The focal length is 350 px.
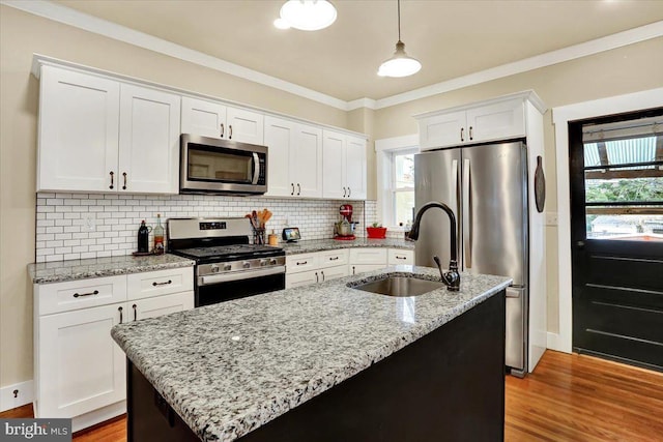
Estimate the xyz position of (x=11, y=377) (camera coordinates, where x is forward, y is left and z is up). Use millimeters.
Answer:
(2322, 2111, -1033)

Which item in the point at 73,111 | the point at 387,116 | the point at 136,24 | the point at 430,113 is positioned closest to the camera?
the point at 73,111

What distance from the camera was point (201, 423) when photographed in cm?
56

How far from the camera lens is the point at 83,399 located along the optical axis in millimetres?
2055

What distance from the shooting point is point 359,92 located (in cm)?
427

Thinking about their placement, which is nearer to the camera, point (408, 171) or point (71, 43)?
point (71, 43)

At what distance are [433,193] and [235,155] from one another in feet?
5.81

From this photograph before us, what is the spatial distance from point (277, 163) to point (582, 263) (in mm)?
2944

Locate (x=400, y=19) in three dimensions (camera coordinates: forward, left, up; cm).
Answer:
(266, -52, 153)

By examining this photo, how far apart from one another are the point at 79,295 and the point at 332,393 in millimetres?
1890

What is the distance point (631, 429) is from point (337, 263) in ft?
8.00

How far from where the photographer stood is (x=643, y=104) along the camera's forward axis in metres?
2.80

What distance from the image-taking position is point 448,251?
9.88 feet

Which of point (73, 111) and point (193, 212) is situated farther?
point (193, 212)

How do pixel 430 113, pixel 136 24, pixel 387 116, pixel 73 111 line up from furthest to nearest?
pixel 387 116
pixel 430 113
pixel 136 24
pixel 73 111

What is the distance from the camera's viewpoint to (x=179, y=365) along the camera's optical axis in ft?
2.53

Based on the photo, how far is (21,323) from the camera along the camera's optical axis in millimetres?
2359

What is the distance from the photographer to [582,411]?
2229mm

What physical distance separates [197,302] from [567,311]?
3.16 m

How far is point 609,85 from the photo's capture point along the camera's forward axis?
116 inches

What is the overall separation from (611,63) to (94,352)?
14.4 ft

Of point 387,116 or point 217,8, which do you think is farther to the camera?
point 387,116

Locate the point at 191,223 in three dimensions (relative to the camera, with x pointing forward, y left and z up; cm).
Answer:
(311, 124, -2)
